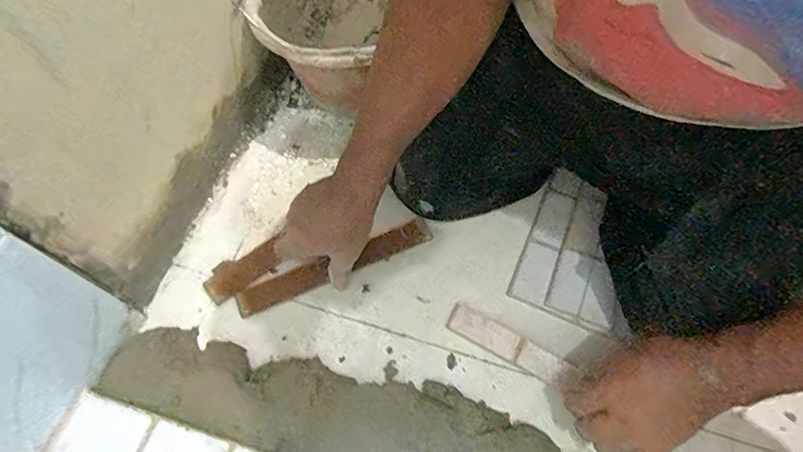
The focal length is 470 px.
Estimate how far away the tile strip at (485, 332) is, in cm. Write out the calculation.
Opposite edges: (450, 313), (520, 351)
Actual span ≈ 9.3 cm
Span in pixels = √((520 − 450)² + (351 − 313)²) = 80 px
Depth = focal length × actual span ÷ span in pixels = 470 × 9.3 ÷ 80 = 54.6 cm
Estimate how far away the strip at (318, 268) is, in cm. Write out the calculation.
Opposite edges: (236, 306), (427, 226)
Actual span ≈ 25.6 cm
Span in pixels = √((427 − 236)² + (306 − 226)²) = 207 px
Depth = focal length × actual span ÷ span in pixels = 470 × 25.6 ÷ 207 = 58.1 cm
